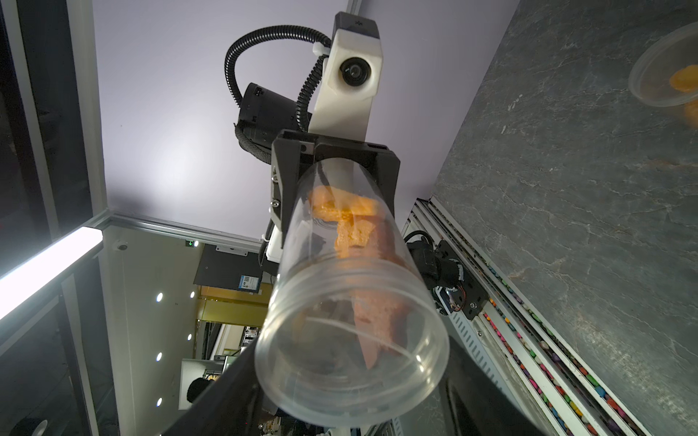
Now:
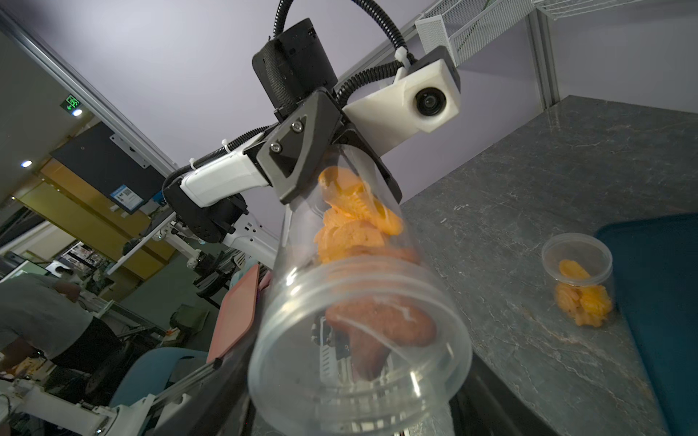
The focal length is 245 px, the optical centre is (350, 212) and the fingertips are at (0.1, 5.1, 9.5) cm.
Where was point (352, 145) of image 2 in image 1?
[327, 157]
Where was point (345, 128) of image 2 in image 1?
[316, 145]
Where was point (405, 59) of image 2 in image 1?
[325, 50]
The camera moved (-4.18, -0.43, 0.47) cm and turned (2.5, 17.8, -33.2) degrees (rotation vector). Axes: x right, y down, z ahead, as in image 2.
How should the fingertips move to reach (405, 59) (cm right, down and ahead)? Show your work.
Same point in image 1: (325, 50)
Lens distortion: small, but non-square pixels can throw off triangulation
Estimated depth: about 18.9 cm
Right of the camera: about 4.2 cm
Down from the camera: about -11.0 cm
Offset = (right, down, depth) - fingertips = (4.2, -11.0, 18.9) - (0.1, 5.1, 9.5) = (4.1, -16.1, 9.4) cm
Between the fingers? no
